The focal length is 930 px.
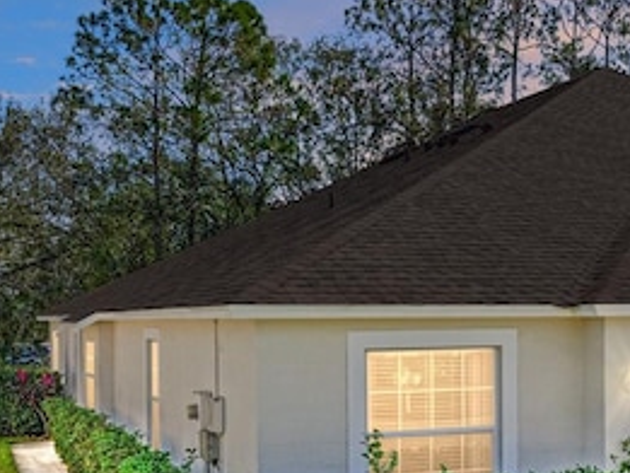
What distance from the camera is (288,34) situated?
101 ft

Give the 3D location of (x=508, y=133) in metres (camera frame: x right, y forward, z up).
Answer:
(2.39, 11.37, 1.27)

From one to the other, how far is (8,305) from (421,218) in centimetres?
2584

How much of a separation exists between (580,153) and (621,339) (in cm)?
350

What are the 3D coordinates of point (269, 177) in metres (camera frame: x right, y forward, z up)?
(-1.27, 28.85, 1.73)

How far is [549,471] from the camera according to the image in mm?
8265

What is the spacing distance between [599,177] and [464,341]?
3474mm

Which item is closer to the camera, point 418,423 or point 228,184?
point 418,423

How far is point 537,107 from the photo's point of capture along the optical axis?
1239cm

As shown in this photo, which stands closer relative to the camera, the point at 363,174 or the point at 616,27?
the point at 363,174

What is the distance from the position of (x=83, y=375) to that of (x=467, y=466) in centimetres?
1304

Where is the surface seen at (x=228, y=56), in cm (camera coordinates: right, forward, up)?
(-232, 2790, 506)

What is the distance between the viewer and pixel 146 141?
28550 millimetres

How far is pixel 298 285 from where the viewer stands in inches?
311

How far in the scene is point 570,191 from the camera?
33.3 ft

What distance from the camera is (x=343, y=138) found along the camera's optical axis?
2981 cm

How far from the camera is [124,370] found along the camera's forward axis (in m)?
15.6

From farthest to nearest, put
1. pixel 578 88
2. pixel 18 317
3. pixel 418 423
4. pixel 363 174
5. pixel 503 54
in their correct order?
pixel 18 317 > pixel 503 54 > pixel 363 174 > pixel 578 88 > pixel 418 423

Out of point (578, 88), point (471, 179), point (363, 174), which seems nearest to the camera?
point (471, 179)

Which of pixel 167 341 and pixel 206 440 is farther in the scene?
pixel 167 341

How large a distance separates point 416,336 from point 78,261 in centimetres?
2610

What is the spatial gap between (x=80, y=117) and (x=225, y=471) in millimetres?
22806

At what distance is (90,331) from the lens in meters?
19.1
